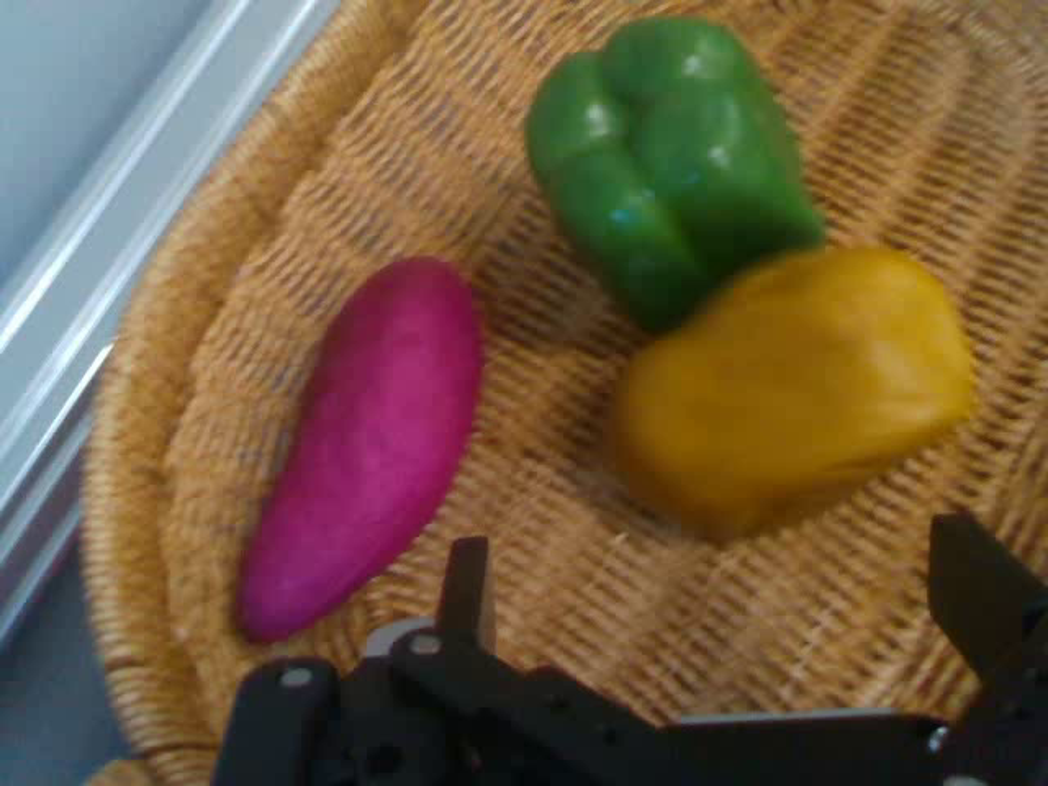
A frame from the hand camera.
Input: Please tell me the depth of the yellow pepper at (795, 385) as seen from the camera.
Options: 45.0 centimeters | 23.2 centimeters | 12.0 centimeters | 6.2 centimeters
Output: 23.2 centimeters
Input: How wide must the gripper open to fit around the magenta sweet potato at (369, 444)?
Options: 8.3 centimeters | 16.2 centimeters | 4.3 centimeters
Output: 4.3 centimeters
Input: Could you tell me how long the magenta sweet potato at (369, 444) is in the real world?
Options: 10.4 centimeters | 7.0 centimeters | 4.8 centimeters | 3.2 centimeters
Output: 10.4 centimeters
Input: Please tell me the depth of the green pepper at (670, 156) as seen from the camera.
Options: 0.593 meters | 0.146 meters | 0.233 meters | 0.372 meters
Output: 0.233 meters
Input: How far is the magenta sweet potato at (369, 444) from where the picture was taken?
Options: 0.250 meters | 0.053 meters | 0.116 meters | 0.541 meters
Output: 0.250 meters
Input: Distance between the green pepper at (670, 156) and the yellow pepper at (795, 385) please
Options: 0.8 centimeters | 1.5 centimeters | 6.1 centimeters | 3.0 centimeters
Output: 6.1 centimeters
